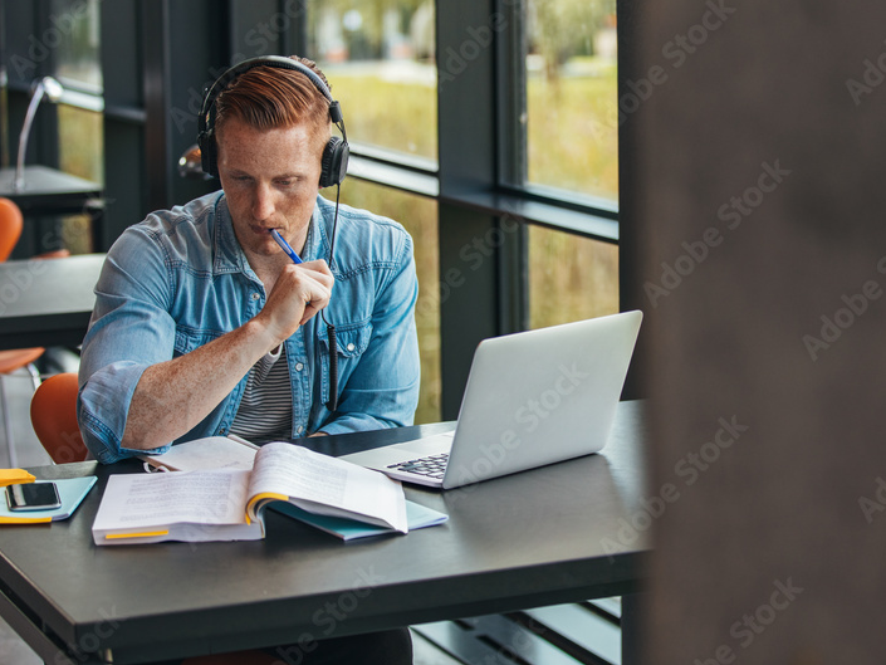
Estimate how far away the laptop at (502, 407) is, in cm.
163.9
